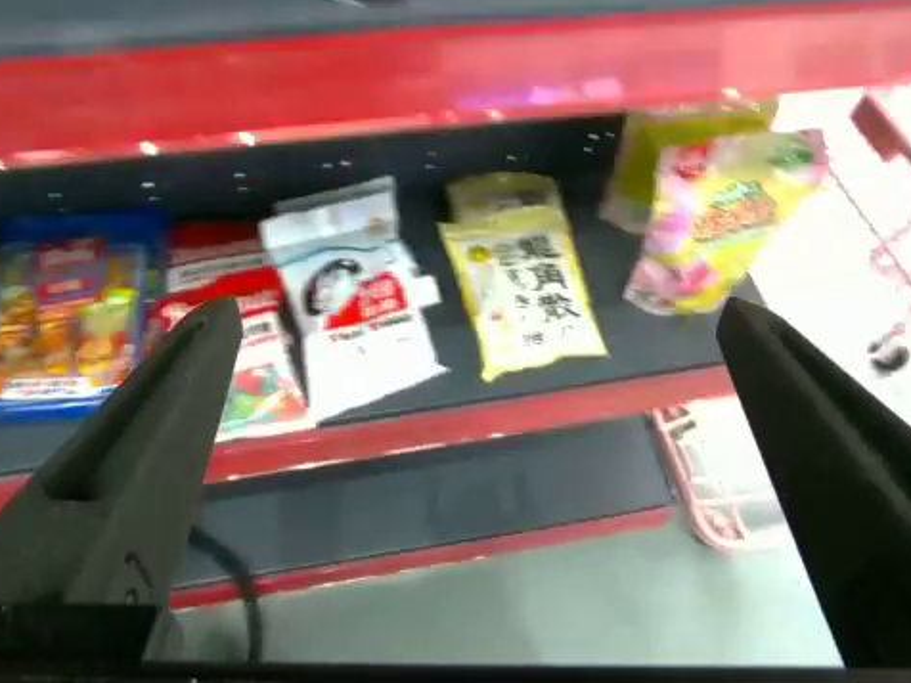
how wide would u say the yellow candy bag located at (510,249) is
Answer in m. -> approximately 0.135m
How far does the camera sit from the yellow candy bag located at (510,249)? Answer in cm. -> approximately 69.1cm
